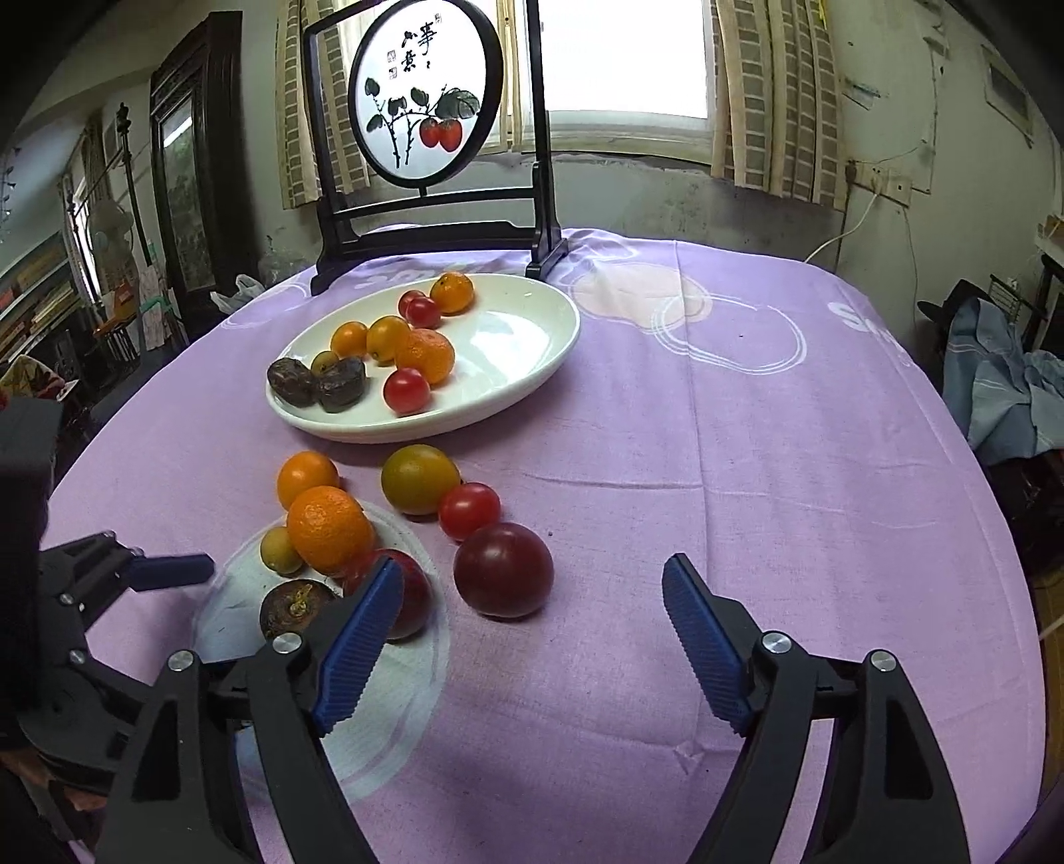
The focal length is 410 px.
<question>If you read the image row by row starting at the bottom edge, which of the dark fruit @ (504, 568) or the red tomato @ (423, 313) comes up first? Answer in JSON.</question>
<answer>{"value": "the dark fruit"}</answer>
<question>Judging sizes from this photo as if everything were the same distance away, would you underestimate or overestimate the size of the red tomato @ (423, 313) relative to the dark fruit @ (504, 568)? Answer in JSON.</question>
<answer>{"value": "underestimate"}</answer>
